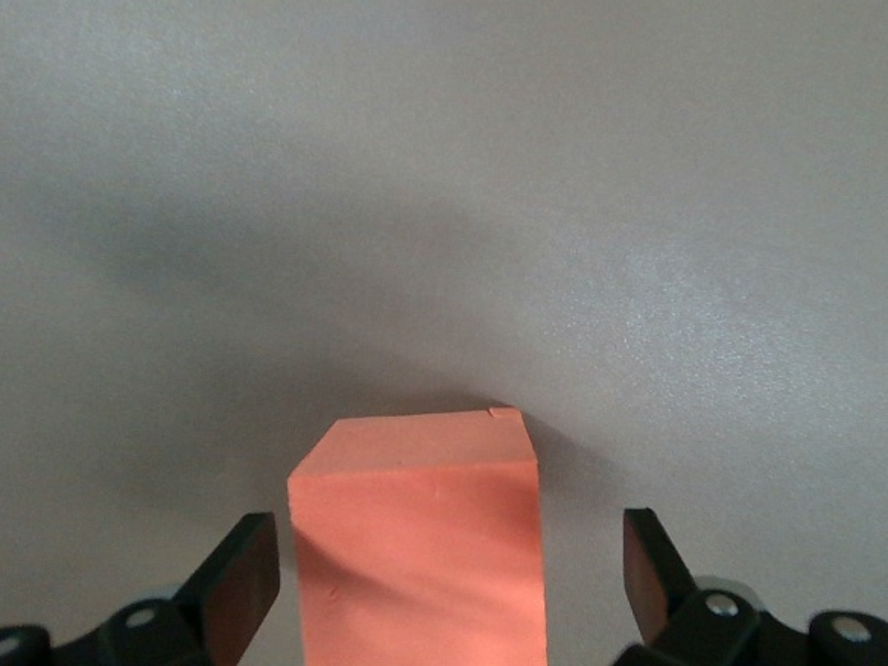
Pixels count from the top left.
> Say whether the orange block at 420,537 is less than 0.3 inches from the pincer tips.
no
